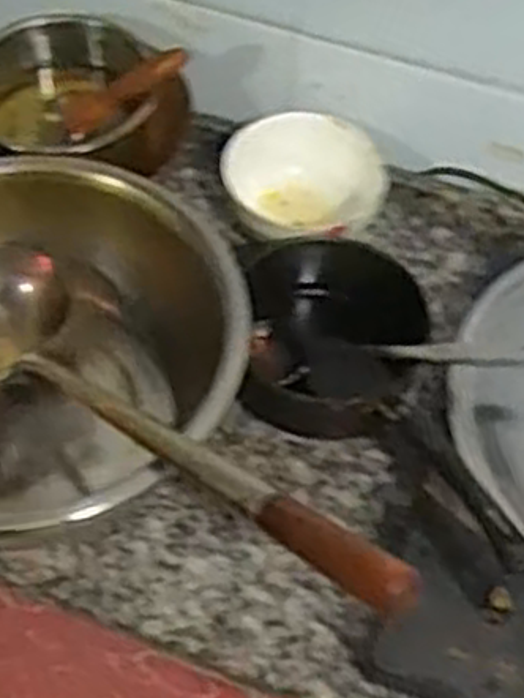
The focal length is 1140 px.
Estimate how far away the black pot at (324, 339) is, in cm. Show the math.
Edge pixels: (335, 239), (335, 440)
Physical size ≈ 14.7 cm
Size in the image = 440 − 239 = 201 px
Distance = focal length × physical size ÷ size in the image = 1140 × 14.7 ÷ 201 = 83.4 cm
